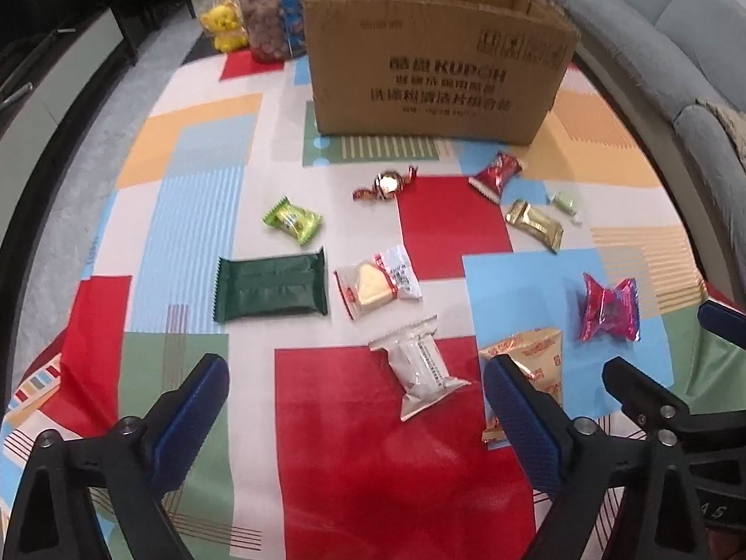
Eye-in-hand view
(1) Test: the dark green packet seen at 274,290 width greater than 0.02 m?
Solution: Yes
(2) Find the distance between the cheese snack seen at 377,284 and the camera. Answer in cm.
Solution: 24.4 cm
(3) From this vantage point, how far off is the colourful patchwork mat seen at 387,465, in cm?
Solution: 20.0 cm
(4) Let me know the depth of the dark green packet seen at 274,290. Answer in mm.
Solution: 247 mm
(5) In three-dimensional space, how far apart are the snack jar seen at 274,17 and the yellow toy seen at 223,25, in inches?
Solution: 4.9 in
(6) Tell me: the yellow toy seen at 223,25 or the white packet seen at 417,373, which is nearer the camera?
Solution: The white packet
